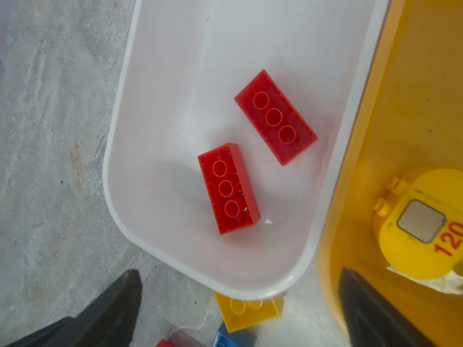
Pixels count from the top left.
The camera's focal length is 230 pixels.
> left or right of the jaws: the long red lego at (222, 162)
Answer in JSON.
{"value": "left"}
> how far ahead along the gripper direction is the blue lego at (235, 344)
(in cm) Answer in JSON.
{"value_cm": 4.0}
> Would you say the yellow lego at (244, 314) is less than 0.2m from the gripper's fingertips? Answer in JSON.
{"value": true}
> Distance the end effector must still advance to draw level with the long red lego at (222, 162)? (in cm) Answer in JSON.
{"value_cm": 10.5}
